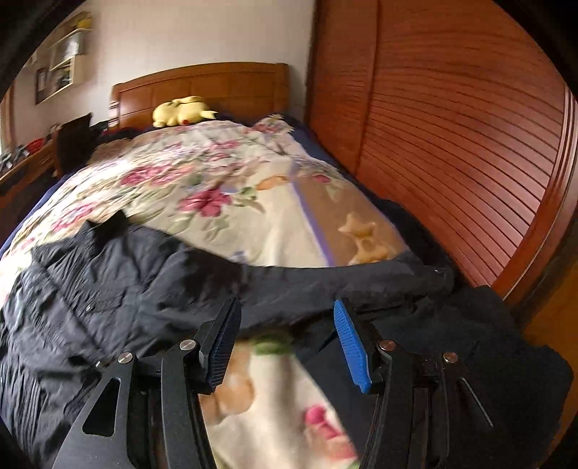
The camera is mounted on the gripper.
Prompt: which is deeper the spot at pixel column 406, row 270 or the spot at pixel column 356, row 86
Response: The spot at pixel column 356, row 86.

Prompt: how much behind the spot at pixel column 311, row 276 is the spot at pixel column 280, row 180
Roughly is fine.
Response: About 24 centimeters.

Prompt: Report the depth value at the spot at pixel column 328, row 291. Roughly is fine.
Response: About 29 centimeters.

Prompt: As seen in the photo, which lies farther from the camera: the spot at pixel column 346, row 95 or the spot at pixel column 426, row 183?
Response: The spot at pixel column 346, row 95.

